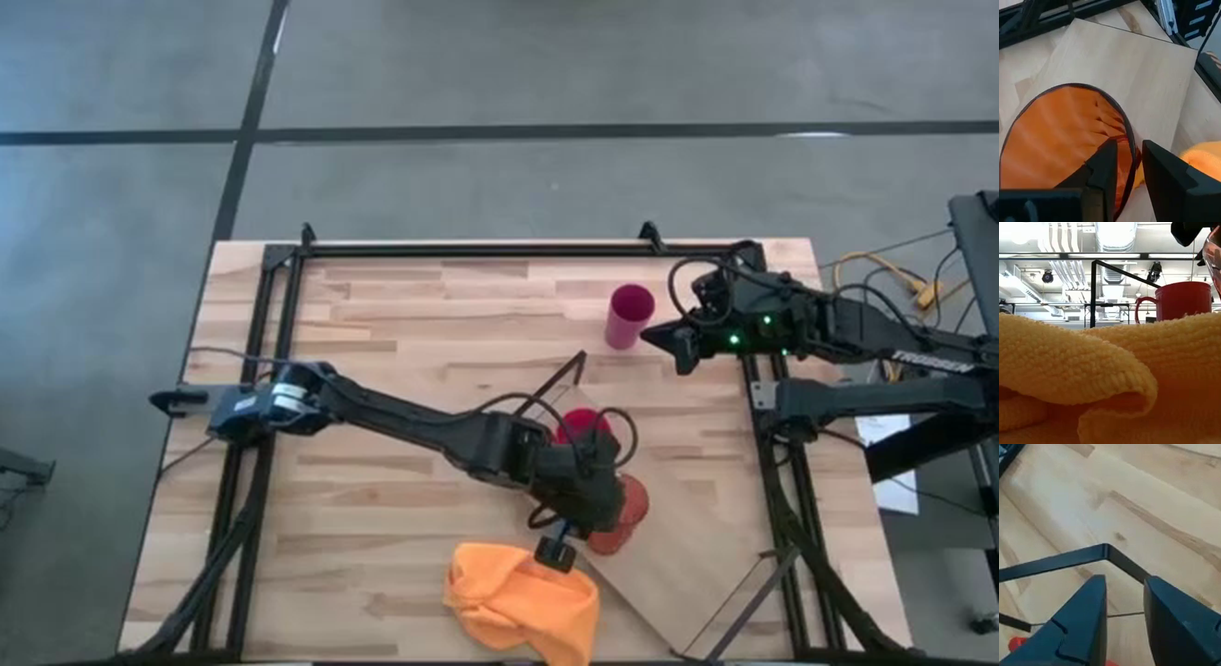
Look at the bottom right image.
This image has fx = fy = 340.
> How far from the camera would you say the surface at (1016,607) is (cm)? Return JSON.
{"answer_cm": 51}
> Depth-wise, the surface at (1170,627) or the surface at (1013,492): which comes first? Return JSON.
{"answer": "surface at (1170,627)"}
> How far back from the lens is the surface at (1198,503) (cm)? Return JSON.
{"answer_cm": 40}
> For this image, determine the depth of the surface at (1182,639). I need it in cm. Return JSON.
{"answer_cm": 8}
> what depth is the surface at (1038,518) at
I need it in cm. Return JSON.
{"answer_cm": 57}
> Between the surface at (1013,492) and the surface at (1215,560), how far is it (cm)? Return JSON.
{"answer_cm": 43}
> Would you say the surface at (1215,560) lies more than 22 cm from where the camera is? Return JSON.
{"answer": true}
